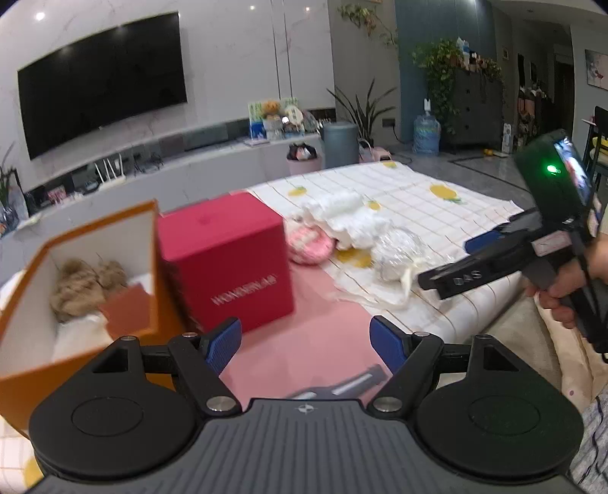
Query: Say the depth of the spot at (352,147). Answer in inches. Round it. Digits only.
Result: 71
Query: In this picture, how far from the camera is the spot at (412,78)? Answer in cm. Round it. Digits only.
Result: 227
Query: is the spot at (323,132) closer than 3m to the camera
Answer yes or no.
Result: Yes.
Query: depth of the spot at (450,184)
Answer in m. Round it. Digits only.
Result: 0.66
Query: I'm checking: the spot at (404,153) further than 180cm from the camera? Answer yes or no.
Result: Yes.
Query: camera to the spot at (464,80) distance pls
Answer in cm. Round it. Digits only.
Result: 224
